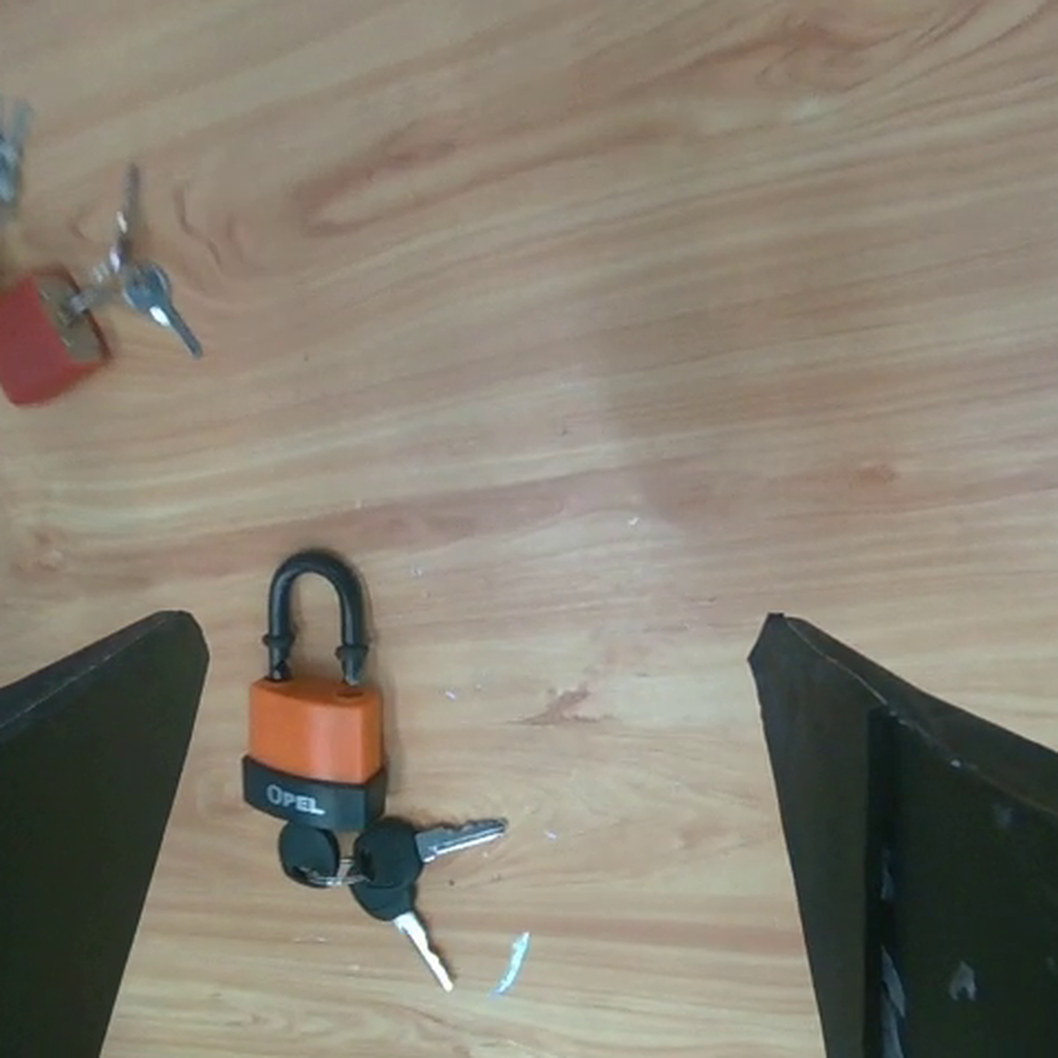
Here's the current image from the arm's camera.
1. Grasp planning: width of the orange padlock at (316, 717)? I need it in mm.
Something like 40 mm.
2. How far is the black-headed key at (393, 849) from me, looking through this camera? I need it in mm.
It's about 306 mm away.
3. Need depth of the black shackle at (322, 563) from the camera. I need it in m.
0.291 m from the camera.
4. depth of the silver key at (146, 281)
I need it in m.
Maybe 0.289 m.
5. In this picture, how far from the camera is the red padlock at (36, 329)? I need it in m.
0.286 m.
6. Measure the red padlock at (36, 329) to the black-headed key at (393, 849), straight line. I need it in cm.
Around 19.7 cm, point to point.
